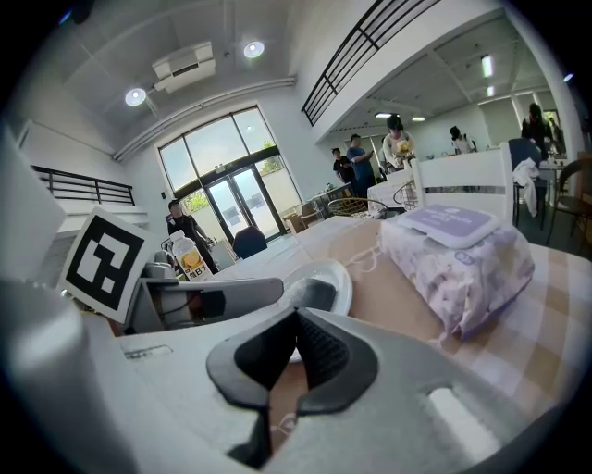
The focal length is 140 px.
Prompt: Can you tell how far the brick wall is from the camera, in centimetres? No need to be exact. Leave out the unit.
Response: not in view

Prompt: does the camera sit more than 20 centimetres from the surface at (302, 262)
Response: yes

